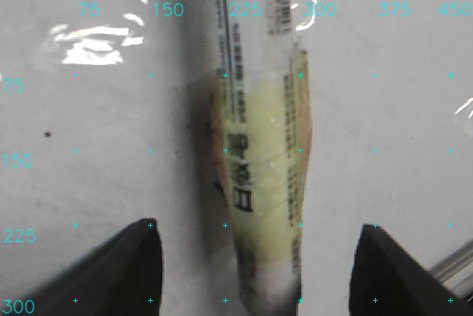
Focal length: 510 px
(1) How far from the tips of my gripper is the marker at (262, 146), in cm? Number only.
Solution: 3.1
